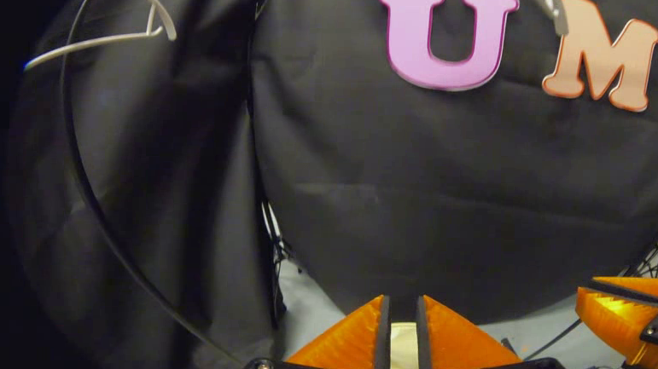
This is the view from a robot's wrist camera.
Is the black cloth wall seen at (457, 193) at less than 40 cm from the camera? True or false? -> False.
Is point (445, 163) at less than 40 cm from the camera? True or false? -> False.
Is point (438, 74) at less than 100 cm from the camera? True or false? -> True.
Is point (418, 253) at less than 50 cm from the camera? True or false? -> False.
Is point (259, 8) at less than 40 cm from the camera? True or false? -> False.
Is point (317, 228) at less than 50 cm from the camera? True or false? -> False.
